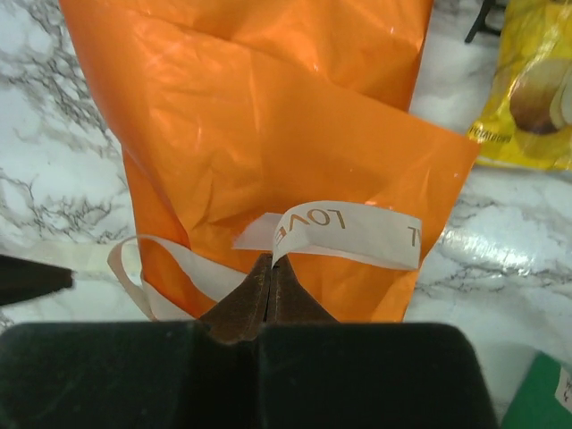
Of the two, point [439, 360] and point [296, 131], which is closest to the camera?
Answer:
point [439, 360]
Give the depth of point [320, 317] relative to the camera. Give it in cm. Leave out the unit.
Answer:
8.1
Give me the range from the camera to point [530, 94]. Give it in cm. Leave out the unit.
Answer:
22.1
Depth reading at point [204, 305]? Give it in cm. Leave out the unit.
Answer:
23.4
Taking 12 centimetres as the threshold, is point [514, 22] beyond it from the camera? Write 1 for yes and 0 for no.
Answer:
1
